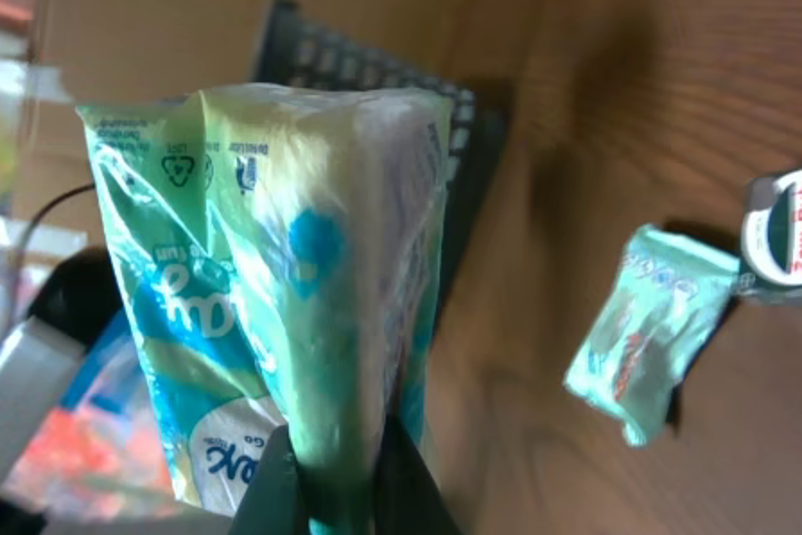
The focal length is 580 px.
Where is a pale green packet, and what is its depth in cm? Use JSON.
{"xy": [662, 309], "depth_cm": 32.8}
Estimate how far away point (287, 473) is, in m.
0.075
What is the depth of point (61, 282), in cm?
43.6
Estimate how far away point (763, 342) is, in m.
0.295
